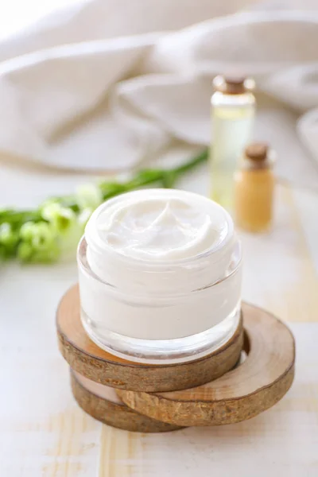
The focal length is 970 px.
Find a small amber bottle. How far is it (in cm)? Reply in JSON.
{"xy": [254, 189], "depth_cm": 50.6}
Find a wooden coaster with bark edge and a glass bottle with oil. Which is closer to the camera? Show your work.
Wooden coaster with bark edge: at (129, 370), depth ≈ 36.2 cm
Glass bottle with oil: at (229, 133), depth ≈ 53.7 cm
Depths: 36.2 < 53.7
Closer to the camera: wooden coaster with bark edge
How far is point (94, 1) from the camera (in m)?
0.63
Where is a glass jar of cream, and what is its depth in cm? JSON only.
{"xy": [160, 277], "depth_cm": 35.2}
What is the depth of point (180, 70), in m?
0.61
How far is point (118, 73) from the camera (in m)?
0.61
